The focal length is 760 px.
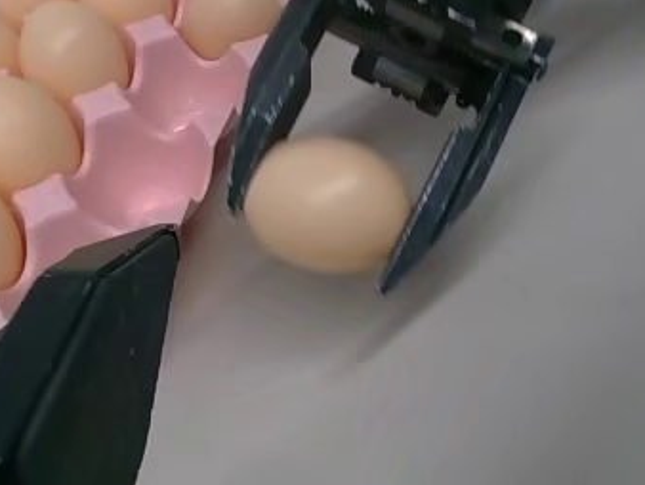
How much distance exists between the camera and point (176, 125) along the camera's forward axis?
11.41 inches

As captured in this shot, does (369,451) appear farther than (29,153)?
No

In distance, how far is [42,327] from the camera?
2.81 inches

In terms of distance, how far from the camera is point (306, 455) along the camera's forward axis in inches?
8.46

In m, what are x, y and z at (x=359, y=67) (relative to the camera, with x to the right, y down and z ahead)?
(0.013, -0.062, 0.264)

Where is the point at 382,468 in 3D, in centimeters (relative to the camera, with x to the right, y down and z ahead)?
(1.7, 6.3, 21.1)

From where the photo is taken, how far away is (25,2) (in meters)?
0.311

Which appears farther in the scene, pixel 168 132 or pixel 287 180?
pixel 168 132

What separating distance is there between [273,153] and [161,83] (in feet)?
0.284

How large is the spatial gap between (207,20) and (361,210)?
0.401 feet

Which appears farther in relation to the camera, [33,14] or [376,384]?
[33,14]

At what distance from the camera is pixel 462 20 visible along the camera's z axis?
8.40 inches

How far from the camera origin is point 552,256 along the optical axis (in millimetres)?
254

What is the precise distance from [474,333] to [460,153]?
0.057 meters

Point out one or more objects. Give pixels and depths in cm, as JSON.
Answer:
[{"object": "flat pale pink egg carton", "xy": [136, 153], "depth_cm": 27.0}]

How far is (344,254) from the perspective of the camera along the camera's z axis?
0.223 m

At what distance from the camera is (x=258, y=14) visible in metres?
0.294

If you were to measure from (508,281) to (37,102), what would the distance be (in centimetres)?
17.0
